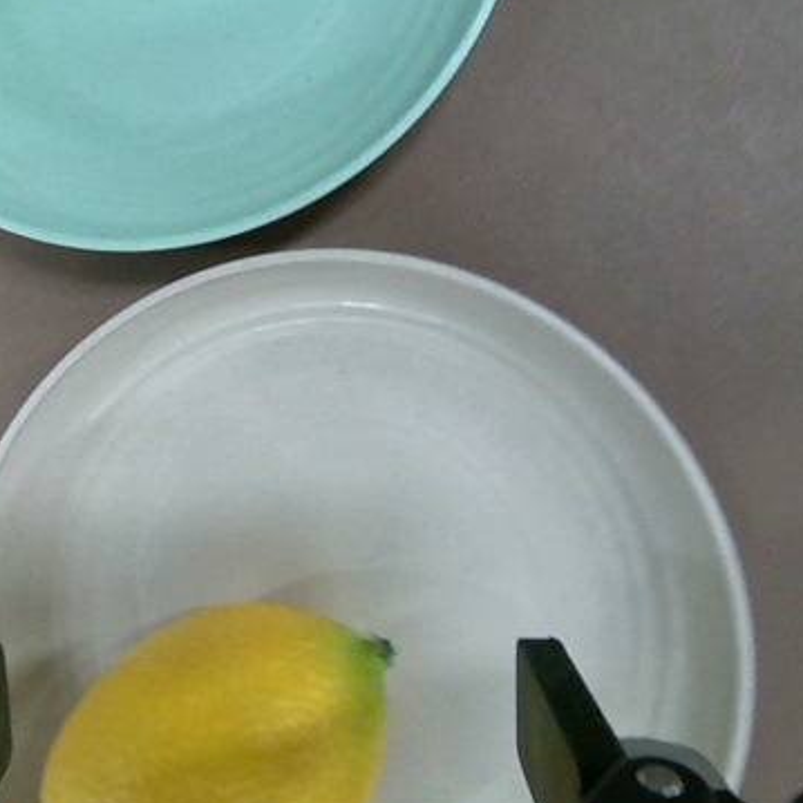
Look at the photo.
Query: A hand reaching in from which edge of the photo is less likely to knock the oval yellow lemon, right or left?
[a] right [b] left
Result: [a] right
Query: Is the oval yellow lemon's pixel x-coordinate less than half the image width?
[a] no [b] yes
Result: [b] yes
